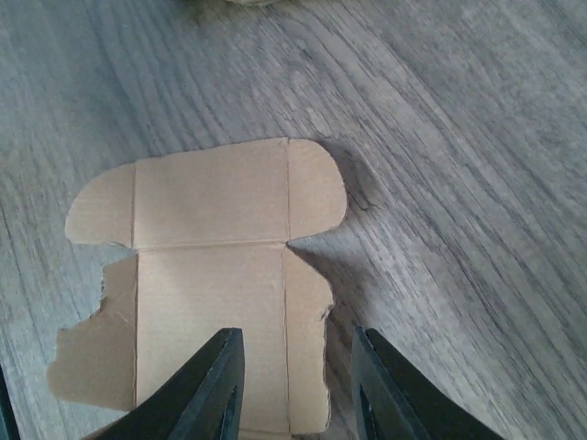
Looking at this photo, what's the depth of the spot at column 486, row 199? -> roughly 6.6 inches
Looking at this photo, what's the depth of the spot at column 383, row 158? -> roughly 7.3 inches
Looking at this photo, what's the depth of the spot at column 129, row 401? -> roughly 8.5 inches
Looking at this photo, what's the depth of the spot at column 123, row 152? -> roughly 9.6 inches
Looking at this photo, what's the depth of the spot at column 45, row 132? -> roughly 10.7 inches
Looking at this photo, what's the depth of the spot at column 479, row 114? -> roughly 6.8 inches
